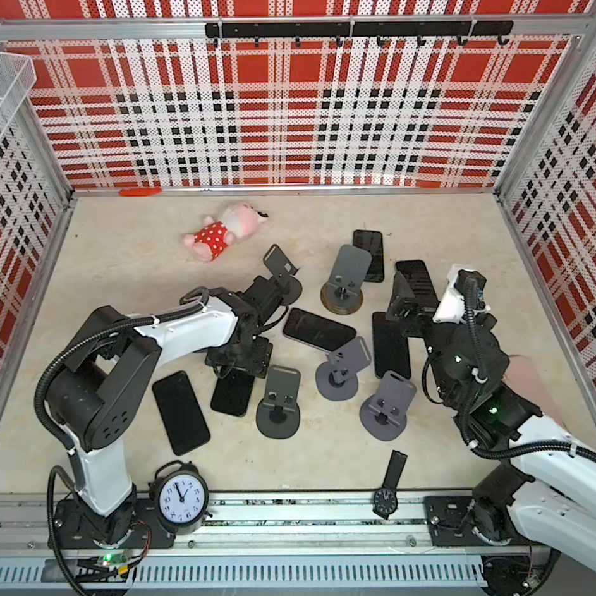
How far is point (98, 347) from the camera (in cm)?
53.8
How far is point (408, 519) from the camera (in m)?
0.762
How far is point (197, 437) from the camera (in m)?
0.834
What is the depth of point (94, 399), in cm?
48.3
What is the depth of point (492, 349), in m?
0.578
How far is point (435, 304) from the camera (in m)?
0.699
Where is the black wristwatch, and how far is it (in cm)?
(385, 502), 76.6 cm
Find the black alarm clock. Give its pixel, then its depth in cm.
(179, 492), 75.3 cm
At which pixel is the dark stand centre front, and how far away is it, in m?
(277, 416), 0.859 m
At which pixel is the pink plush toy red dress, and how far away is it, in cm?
(234, 222), 106.9 cm
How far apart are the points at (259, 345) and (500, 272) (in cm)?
60.2
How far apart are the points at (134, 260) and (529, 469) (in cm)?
85.7
